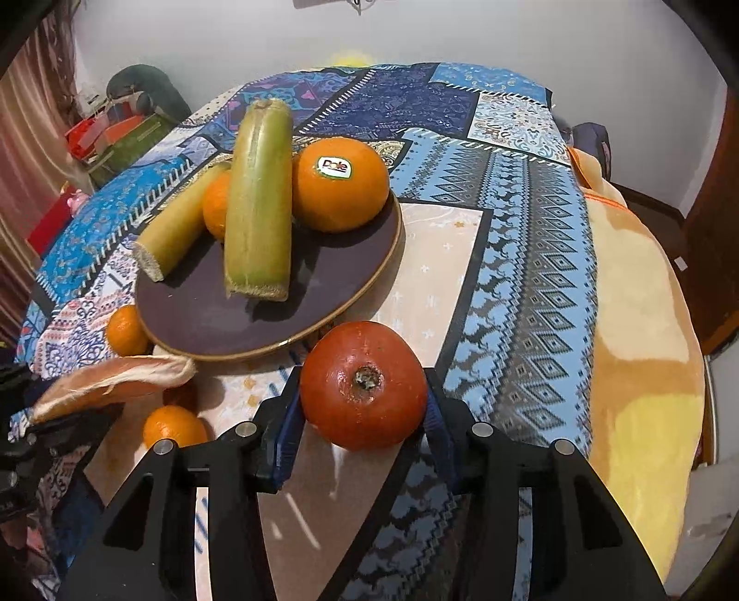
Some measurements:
distance from camera to the spot at pixel [312, 536] ... 3.6 inches
the patterned blue patchwork cloth located at [517, 259] depth estimate ... 6.1 inches
closest between the dark purple plate located at [208, 324] and the red tomato located at [365, 384] ... the red tomato
distant one of the spot at pixel [210, 121], the spot at pixel [236, 244] ... the spot at pixel [210, 121]
